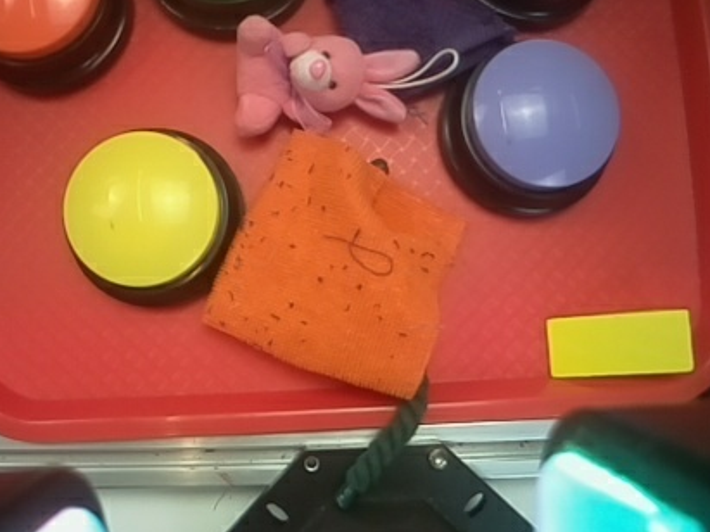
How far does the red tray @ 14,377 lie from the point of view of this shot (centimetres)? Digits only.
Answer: 26.5
